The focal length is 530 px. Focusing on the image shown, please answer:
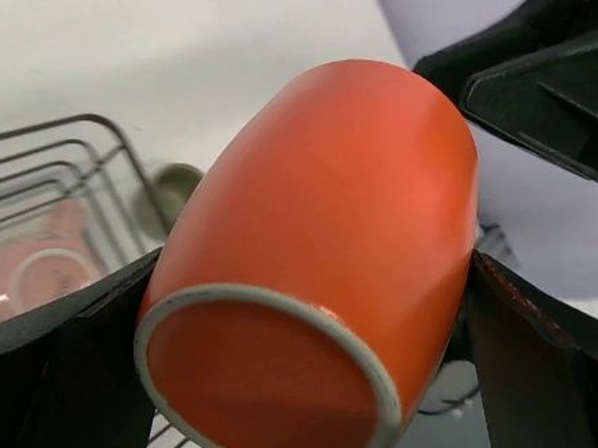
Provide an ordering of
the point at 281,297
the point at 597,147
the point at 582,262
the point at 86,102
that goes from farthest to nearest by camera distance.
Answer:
the point at 582,262 → the point at 86,102 → the point at 597,147 → the point at 281,297

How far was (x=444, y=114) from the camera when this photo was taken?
14.8cm

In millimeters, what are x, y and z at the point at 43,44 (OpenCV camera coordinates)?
(-227, -161, 478)

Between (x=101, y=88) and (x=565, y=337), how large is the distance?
1.644 ft

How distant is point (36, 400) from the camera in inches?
3.25

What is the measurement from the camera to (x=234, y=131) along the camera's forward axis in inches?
23.33

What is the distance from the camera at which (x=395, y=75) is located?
15.2cm

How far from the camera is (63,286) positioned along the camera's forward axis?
317 millimetres

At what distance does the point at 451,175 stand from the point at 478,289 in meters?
0.030

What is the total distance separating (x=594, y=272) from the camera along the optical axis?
0.832 m

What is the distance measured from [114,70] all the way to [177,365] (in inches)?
18.41

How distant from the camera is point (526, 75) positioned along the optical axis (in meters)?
0.194

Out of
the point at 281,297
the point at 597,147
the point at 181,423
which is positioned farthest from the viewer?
the point at 597,147

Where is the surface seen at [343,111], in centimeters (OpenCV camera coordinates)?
(1.1, -2.9, 13.2)

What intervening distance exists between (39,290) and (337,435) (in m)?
0.250

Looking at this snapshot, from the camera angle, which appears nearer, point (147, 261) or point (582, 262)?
point (147, 261)

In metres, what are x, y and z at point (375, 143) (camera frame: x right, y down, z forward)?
(0.019, -0.019, 0.125)

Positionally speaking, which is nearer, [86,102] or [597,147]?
[597,147]

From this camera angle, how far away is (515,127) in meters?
0.202

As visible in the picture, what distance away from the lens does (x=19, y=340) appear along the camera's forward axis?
86 mm

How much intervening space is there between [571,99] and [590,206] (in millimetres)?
686

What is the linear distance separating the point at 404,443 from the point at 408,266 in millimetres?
616

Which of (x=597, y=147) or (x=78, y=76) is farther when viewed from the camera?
(x=78, y=76)
